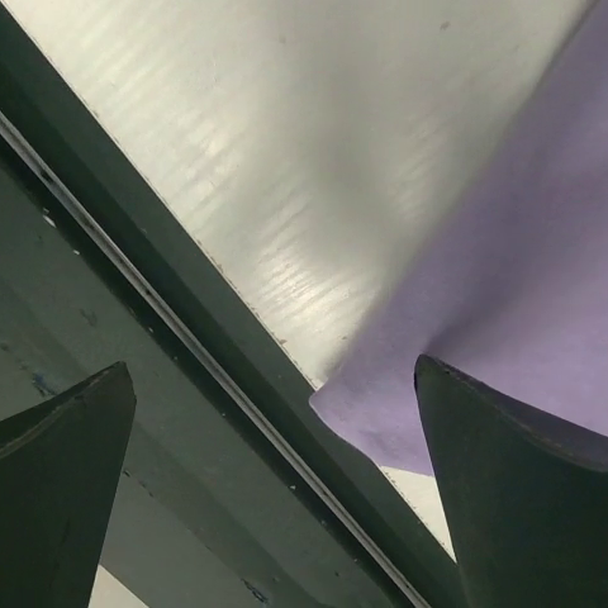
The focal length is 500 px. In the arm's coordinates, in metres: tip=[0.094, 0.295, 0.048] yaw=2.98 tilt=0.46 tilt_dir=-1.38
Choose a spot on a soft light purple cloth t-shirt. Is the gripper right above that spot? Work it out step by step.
Soft light purple cloth t-shirt: pixel (546, 290)
Where the gripper would land: (292, 308)
Error right in the image ≈ 0.086 m
Error up in the image ≈ 0.015 m
Image right, in the arm's axes = (cos(yaw), sin(yaw)) = (cos(2.98), sin(2.98)) = (-0.987, 0.161)
Image up, in the arm's axes = (-sin(yaw), cos(yaw)) = (-0.161, -0.987)
Move = error right × image right + error up × image up = 0.086 × (-0.987, 0.161) + 0.015 × (-0.161, -0.987) = (-0.087, -0.001) m
New position = tip + move = (0.094, 0.295) + (-0.087, -0.001) = (0.007, 0.294) m
Length of the move = √((-0.087)² + (-0.001)²) = 0.087 m
Lined up (within 0.02 m)? 0.087 ≥ 0.02, so no
